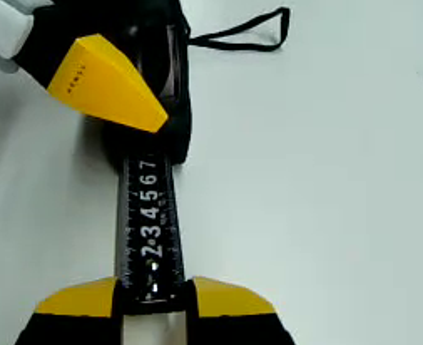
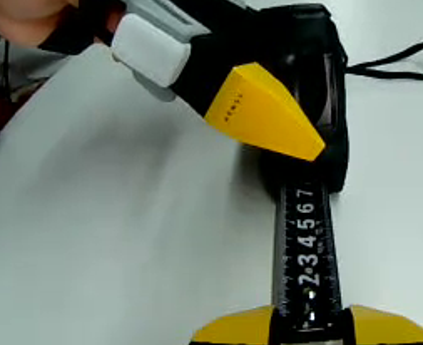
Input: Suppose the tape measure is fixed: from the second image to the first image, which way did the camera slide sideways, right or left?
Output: Right.
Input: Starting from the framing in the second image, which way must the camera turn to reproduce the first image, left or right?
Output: Right.
